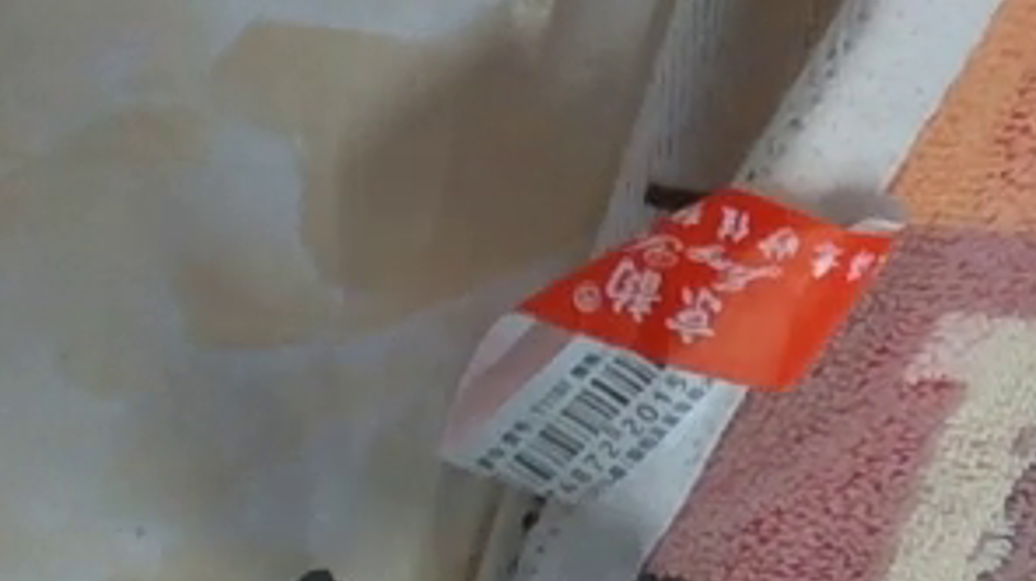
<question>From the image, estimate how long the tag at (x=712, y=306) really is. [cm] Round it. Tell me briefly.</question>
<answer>Lengthwise, the tag at (x=712, y=306) comes in at around 4 cm.</answer>
